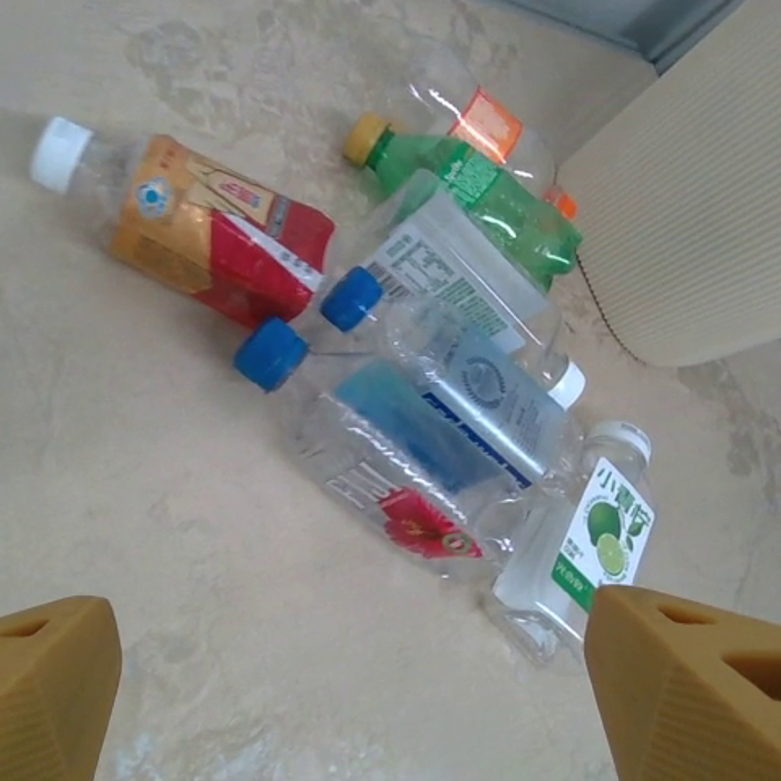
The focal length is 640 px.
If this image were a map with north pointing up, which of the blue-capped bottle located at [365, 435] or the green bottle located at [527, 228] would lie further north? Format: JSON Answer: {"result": "the green bottle"}
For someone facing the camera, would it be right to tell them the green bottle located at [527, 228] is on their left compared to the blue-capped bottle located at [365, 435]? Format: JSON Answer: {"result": "yes"}
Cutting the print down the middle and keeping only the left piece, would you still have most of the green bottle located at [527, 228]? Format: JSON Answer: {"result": "no"}
